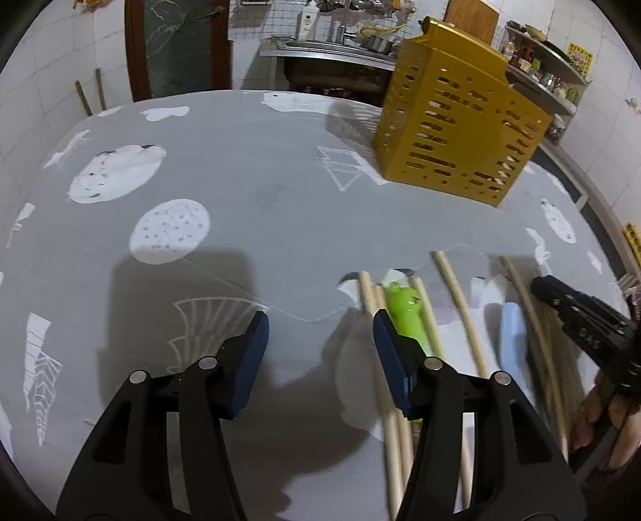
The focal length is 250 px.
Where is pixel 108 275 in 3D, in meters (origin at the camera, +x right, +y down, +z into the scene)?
(-0.138, 0.013, 0.117)

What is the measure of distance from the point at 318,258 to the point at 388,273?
0.148 feet

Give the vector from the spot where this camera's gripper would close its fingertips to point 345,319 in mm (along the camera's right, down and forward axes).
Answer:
(14, 0, 0)

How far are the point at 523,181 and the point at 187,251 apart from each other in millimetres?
454

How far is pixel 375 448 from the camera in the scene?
9.1 centimetres

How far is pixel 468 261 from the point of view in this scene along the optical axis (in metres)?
0.170

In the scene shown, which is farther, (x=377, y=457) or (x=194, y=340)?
(x=194, y=340)

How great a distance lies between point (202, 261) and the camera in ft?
0.449

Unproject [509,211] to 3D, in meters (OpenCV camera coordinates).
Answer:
(0.226, -0.053, 0.229)

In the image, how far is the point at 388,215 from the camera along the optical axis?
0.183 meters

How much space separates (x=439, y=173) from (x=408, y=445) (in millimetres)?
216

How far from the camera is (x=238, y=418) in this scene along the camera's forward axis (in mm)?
92

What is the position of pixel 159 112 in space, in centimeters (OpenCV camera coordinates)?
(-22.1, -19.7, 24.4)

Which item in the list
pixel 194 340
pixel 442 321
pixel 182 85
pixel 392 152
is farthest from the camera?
pixel 182 85

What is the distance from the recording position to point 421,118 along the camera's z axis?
0.162 meters

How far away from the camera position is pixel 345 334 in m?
0.126

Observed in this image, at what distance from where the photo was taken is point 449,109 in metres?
0.151

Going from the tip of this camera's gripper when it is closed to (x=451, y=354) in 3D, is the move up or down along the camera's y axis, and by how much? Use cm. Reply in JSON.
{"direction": "down", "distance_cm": 2.4}

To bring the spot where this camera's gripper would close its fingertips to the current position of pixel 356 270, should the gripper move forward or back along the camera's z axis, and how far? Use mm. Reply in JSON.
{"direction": "forward", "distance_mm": 20}

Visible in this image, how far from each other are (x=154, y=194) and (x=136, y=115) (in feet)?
0.698

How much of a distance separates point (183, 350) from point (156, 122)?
28.2 centimetres

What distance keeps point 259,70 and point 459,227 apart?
1409 millimetres

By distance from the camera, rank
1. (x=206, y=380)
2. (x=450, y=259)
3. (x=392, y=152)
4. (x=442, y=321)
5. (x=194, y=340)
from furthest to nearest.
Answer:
(x=392, y=152) → (x=450, y=259) → (x=442, y=321) → (x=194, y=340) → (x=206, y=380)

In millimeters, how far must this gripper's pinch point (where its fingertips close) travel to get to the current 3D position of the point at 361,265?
44

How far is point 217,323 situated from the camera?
11.8 cm

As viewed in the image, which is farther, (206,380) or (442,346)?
(442,346)
